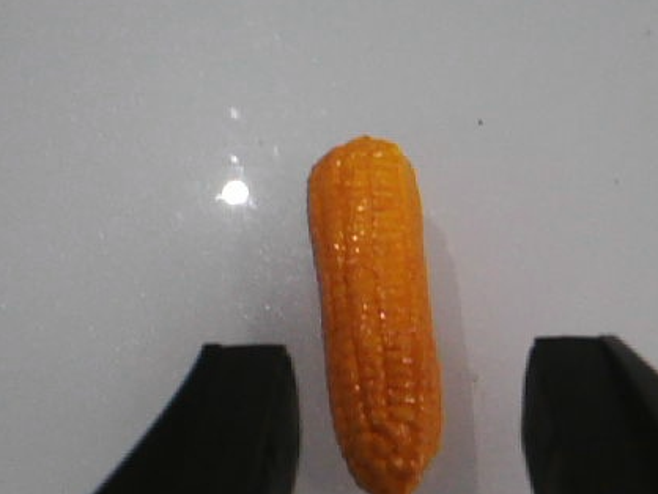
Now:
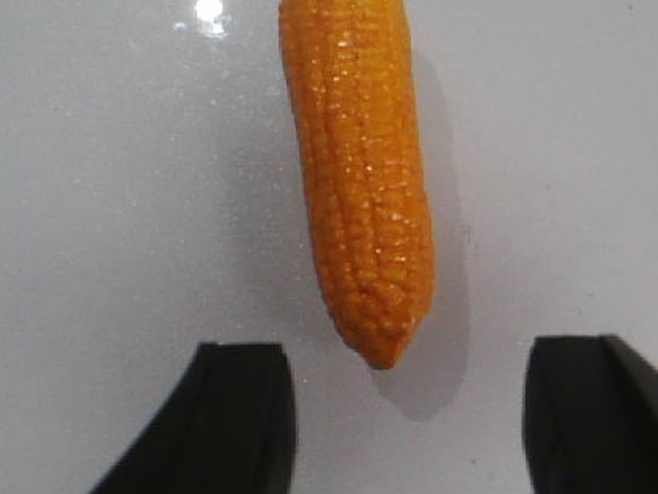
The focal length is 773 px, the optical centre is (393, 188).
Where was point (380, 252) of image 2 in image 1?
[391, 393]
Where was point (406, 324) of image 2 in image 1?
[415, 463]
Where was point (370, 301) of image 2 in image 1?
[381, 440]
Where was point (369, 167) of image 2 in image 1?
[382, 315]
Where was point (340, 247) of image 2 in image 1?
[354, 388]
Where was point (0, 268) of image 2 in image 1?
[41, 413]
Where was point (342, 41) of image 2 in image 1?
[361, 206]
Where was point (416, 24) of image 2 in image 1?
[426, 195]
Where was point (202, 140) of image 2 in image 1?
[233, 296]
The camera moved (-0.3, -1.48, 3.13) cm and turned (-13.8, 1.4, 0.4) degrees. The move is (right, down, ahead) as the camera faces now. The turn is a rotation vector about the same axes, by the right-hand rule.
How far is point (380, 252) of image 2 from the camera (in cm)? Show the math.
Match in image 1: (391, 393)
Lens distortion: small
With the camera's turn undone = (391, 393) rotated by (13.8, -1.4, -0.4) degrees = (373, 202)
Shift in y = 202 - 252 = -50 px
Pixels from centre = 202 - 188 = 14 px
Depth = (focal length * move down - pixels from centre * move ahead) / shift = (773 * (-1.48) - 14 * 3.13) / (-50) = (-1144.04 - 43.82) / (-50) = -1187.86 / (-50) = 23.8 cm
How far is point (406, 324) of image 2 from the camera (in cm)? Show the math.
Match in image 1: (415, 463)
Lens distortion: small
With the camera's turn undone = (415, 463) rotated by (13.8, -1.4, -0.4) degrees = (397, 266)
Shift in y = 266 - 324 = -58 px
Pixels from centre = 266 - 188 = 78 px
Depth = (focal length * move down - pixels from centre * move ahead) / shift = (773 * (-1.48) - 78 * 3.13) / (-58) = (-1144.04 - 244.14) / (-58) = -1388.18 / (-58) = 23.9 cm
